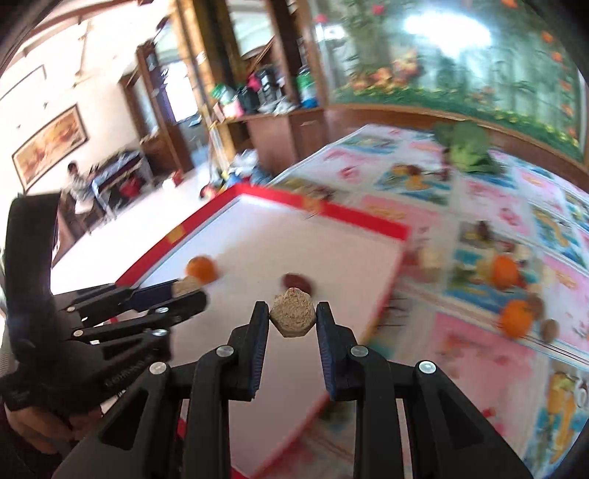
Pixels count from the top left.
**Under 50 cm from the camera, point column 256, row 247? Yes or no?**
Yes.

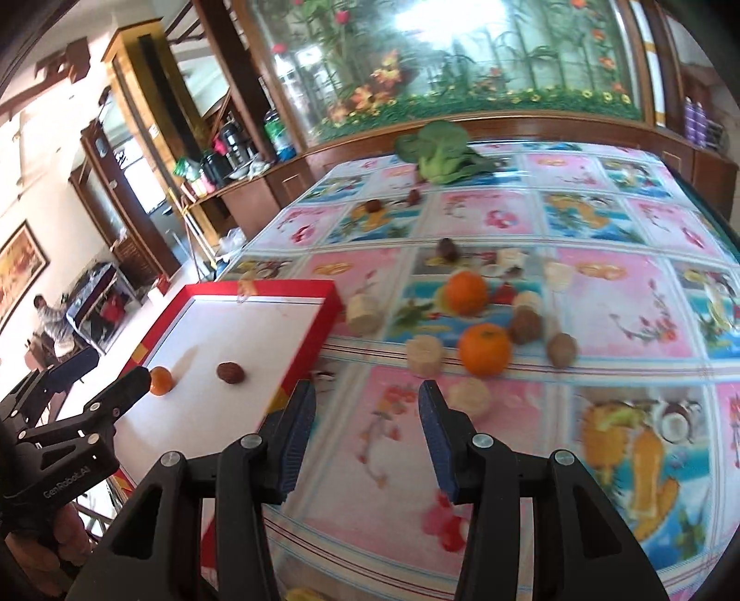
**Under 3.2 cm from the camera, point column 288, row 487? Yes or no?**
No.

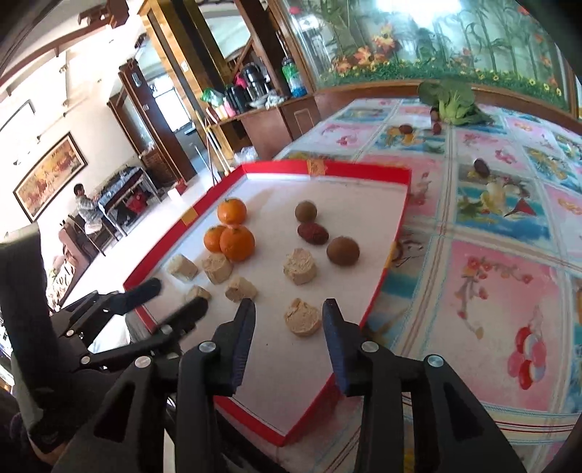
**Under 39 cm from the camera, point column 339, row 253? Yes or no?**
Yes.

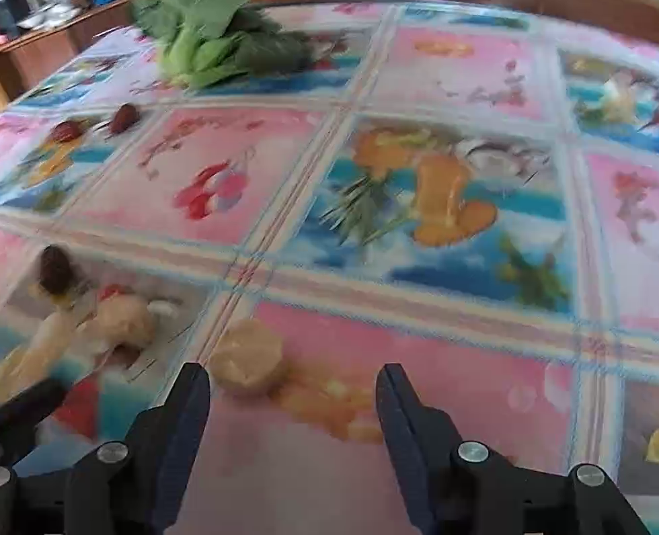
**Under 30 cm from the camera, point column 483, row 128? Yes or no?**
Yes.

